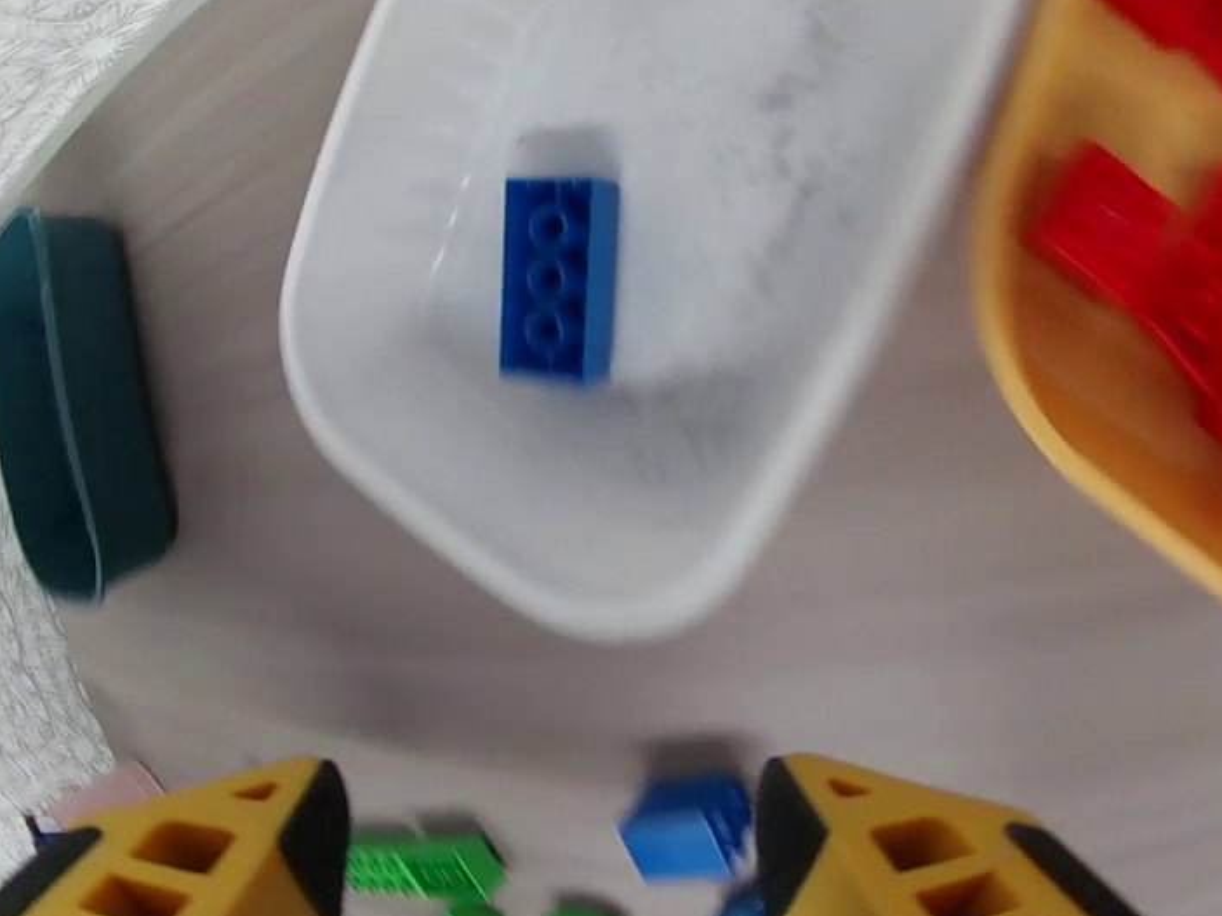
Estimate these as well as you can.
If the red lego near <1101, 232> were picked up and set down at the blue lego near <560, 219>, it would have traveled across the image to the left.
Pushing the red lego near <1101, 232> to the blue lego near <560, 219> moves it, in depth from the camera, farther
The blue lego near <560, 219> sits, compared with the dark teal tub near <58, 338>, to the right in the photo.
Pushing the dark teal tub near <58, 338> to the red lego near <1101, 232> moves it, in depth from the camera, closer
